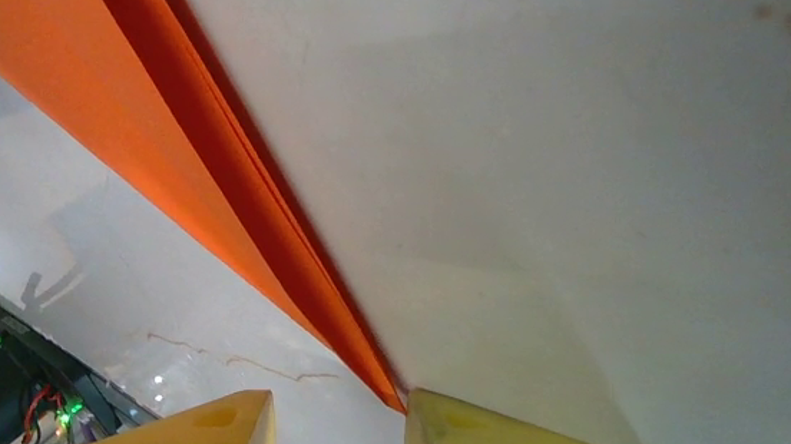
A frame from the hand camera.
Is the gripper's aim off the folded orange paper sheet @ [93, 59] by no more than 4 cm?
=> no
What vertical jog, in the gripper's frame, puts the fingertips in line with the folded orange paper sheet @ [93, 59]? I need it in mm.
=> up by 54
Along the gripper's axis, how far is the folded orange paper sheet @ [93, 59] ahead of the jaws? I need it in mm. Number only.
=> 25
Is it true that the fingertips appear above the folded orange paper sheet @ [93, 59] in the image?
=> no
